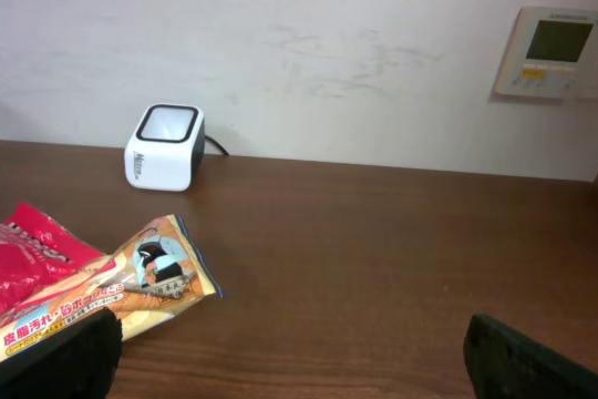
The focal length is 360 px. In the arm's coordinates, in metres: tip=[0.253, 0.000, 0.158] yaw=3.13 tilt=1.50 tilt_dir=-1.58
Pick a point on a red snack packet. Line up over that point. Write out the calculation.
Red snack packet: at (2, 259)
Spot straight below the gripper: below the picture
Offset right in the picture: about -0.220 m
Offset up in the picture: about 0.152 m
Picture right, in the arm's axes = (cos(yaw), sin(yaw)) = (cos(3.13), sin(3.13)) = (-1.000, 0.012)
Picture up, in the arm's axes = (-sin(yaw), cos(yaw)) = (-0.012, -1.000)
Move = offset right * picture right + offset up * picture up = -0.220 * (-1.000, 0.012) + 0.152 * (-0.012, -1.000) = (0.218, -0.155) m
New position = tip + move = (0.253, 0.000) + (0.218, -0.155) = (0.471, -0.155) m
Length of the move = sqrt(0.218^2 + (-0.155)^2) = 0.267 m
Lined up before the move (within 0.02 m)? 0.267 >= 0.02, so no
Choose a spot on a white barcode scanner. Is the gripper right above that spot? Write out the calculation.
White barcode scanner: at (167, 140)
Spot straight below the gripper: below the picture
Offset right in the picture: about -0.166 m
Offset up in the picture: about 0.400 m
Picture right, in the arm's axes = (cos(yaw), sin(yaw)) = (cos(3.13), sin(3.13)) = (-1.000, 0.012)
Picture up, in the arm's axes = (-sin(yaw), cos(yaw)) = (-0.012, -1.000)
Move = offset right * picture right + offset up * picture up = -0.166 * (-1.000, 0.012) + 0.400 * (-0.012, -1.000) = (0.161, -0.402) m
New position = tip + move = (0.253, 0.000) + (0.161, -0.402) = (0.414, -0.402) m
Length of the move = sqrt(0.161^2 + (-0.402)^2) = 0.433 m
Lined up (within 0.02 m)? 0.433 >= 0.02, so no
